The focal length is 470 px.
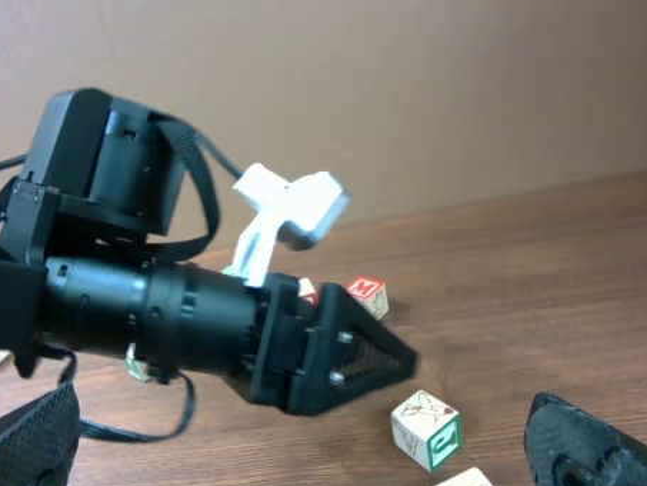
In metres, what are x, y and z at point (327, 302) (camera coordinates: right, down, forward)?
(0.002, 0.030, 0.233)

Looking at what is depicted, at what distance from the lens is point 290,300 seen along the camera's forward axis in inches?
8.95

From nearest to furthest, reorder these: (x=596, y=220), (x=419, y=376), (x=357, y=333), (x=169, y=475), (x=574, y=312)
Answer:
(x=357, y=333), (x=169, y=475), (x=419, y=376), (x=574, y=312), (x=596, y=220)

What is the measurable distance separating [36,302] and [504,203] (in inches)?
21.74

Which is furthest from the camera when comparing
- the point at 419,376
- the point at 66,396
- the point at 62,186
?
the point at 419,376

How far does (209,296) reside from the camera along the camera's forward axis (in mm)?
225

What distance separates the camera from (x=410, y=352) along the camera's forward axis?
271mm

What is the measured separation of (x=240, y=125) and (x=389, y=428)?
40.6cm

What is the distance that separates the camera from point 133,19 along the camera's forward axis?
522mm

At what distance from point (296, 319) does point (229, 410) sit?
0.589 feet

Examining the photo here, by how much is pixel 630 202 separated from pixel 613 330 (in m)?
0.249

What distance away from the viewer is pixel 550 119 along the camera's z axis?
58.6 cm

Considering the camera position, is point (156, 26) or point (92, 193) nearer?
point (92, 193)

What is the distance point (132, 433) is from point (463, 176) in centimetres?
48.5

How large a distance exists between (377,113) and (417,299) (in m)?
0.249

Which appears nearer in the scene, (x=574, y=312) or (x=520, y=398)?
(x=520, y=398)

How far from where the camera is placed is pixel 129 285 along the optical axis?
0.702 ft

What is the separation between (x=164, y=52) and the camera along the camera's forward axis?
539 millimetres

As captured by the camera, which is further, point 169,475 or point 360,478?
point 169,475

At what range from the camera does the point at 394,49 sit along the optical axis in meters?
0.546

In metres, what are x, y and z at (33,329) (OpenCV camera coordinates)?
(-0.123, 0.037, 0.189)

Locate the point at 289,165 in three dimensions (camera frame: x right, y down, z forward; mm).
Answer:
(-45, -101, 604)

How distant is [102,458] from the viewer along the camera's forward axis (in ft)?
1.125
